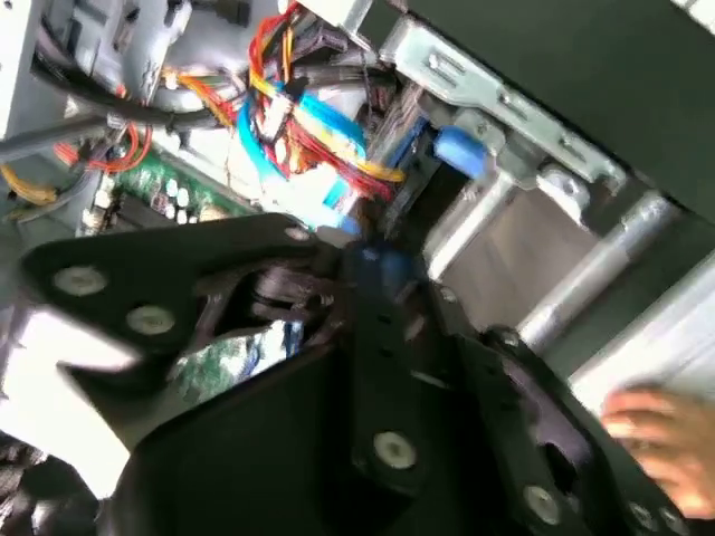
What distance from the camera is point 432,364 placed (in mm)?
100

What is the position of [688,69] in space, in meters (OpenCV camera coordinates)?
(0.087, -0.052, 0.115)

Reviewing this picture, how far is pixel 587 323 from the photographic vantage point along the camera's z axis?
150mm

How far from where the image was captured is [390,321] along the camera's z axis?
0.309ft

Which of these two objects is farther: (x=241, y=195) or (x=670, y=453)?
(x=670, y=453)

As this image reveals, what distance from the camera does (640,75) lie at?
11.6 cm

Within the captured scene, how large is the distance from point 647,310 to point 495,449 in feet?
0.35

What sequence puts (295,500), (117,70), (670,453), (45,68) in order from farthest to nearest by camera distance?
(670,453), (117,70), (45,68), (295,500)

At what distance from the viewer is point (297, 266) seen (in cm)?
11.1

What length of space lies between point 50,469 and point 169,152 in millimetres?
244

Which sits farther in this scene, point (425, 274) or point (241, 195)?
point (241, 195)

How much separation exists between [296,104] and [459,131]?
5.2 cm

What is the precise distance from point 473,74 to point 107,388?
0.379 feet

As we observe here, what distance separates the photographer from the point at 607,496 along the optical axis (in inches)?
3.12

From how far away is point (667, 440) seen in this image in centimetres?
34.3

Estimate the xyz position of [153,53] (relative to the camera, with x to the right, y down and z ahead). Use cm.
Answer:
(-10.6, -11.1, 22.8)

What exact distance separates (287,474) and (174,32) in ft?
0.77

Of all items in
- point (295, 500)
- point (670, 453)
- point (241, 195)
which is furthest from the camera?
point (670, 453)

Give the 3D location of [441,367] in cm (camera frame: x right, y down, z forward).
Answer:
(1.9, 2.3, 9.8)

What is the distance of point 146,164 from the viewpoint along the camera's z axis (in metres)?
0.30

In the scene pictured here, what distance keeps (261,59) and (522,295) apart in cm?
15.7

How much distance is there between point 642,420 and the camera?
1.159 ft

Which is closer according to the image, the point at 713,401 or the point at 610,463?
the point at 610,463
